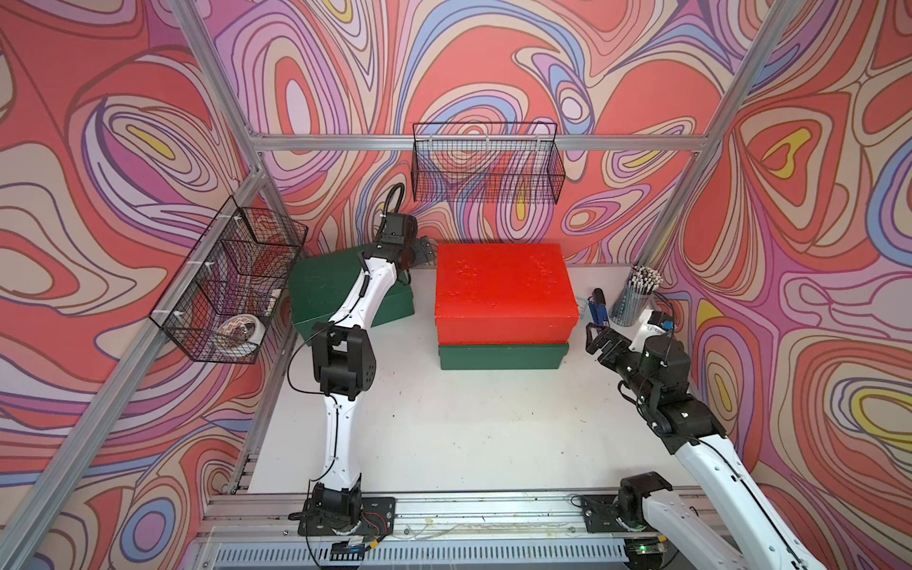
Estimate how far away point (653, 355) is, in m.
0.560
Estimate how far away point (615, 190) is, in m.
1.048
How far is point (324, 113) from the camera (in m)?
0.876
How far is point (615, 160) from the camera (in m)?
0.979
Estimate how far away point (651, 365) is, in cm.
56.8
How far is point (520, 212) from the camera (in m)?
1.110
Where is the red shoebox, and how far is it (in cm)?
(483, 296), 83.0 cm
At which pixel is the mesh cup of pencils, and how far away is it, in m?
(631, 305), 1.004 m
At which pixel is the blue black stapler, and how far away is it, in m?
(597, 304), 1.076 m
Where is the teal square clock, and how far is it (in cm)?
(583, 309), 107.9 cm
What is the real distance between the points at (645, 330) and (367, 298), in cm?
52.9
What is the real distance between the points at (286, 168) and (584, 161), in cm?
84.1
